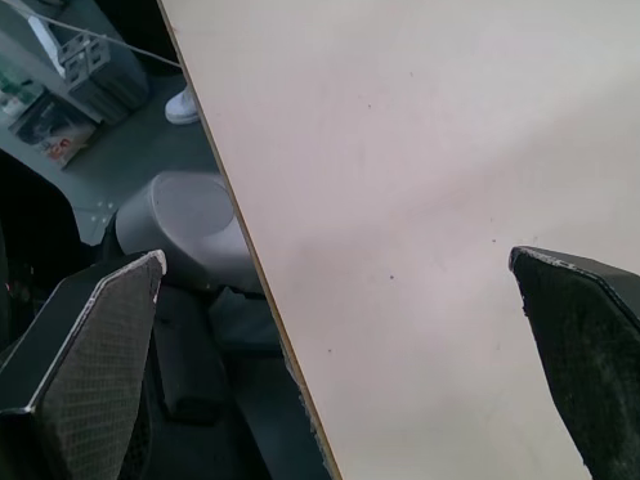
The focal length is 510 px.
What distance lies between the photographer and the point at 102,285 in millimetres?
75

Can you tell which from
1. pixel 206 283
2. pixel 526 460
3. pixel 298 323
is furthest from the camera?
pixel 206 283

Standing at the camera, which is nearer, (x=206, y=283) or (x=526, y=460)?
(x=526, y=460)

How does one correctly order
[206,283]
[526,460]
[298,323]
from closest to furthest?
[526,460] < [298,323] < [206,283]

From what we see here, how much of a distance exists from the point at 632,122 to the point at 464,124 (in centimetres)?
4.4

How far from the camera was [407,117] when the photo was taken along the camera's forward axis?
165 millimetres

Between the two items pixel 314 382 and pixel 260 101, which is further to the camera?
pixel 260 101

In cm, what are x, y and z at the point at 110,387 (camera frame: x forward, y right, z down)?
(7.4, -3.1, 2.2)

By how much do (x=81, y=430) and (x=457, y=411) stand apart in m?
0.09

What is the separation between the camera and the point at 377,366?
0.445 ft

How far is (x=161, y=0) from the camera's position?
0.24m

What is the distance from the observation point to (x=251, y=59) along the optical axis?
20.4cm

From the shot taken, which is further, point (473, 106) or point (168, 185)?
point (168, 185)

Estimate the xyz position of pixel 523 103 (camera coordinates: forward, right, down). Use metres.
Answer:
(0.151, 0.060, -0.041)

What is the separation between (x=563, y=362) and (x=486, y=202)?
66 millimetres

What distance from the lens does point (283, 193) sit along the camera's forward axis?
0.560 feet

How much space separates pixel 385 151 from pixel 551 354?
0.09 m

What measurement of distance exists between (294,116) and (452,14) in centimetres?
6.5

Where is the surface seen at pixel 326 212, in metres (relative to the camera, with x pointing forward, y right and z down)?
(0.163, 0.002, -0.009)

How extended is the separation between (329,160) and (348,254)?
1.42 inches

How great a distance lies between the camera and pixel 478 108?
156mm

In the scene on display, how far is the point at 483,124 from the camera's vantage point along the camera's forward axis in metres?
0.15

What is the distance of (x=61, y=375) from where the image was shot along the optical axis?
0.06 meters
